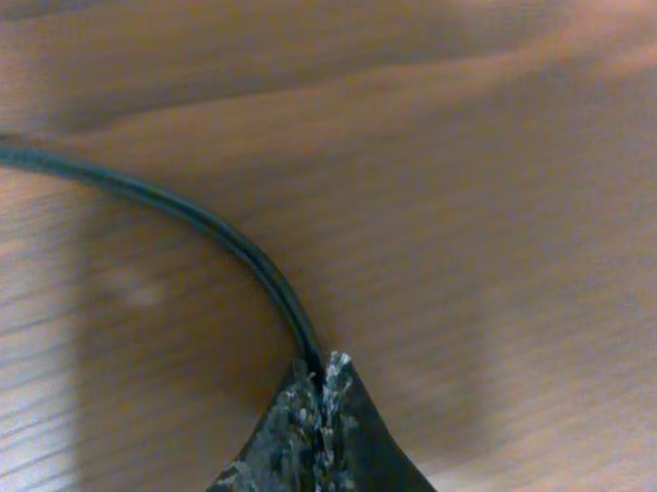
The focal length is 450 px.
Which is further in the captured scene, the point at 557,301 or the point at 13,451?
the point at 557,301

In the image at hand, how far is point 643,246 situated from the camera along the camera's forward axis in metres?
0.116

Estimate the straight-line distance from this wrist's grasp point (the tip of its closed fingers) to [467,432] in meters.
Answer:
0.040

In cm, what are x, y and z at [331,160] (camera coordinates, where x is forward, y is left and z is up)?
(10.1, -0.1, 1.9)

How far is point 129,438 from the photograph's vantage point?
0.091 meters

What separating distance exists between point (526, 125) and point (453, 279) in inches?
1.66

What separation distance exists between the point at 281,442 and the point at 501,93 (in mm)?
94

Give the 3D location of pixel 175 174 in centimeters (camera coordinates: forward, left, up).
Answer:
(9.4, 3.3, 1.5)

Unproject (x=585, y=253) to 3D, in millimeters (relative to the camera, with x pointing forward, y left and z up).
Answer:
(113, -63, -2)

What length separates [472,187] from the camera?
107 mm

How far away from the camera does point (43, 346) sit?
88mm

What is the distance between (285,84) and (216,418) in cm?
7.5

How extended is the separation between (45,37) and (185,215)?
47 millimetres

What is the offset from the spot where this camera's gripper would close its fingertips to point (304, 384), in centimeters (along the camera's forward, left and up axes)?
(-1.3, 0.0, 0.9)

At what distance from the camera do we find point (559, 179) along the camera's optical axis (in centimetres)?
11.2

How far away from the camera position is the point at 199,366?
0.308 feet

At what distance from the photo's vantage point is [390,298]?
0.102 metres

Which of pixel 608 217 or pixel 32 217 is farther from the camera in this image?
pixel 608 217

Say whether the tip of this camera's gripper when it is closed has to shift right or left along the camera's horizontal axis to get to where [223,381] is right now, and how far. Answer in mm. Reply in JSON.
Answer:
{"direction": "left", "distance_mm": 18}

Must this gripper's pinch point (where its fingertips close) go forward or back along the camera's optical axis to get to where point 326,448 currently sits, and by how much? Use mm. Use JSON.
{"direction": "back", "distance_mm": 30}

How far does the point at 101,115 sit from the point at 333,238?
0.184 ft

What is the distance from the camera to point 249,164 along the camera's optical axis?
0.097m

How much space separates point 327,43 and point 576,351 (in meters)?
0.095

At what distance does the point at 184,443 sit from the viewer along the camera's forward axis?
93mm
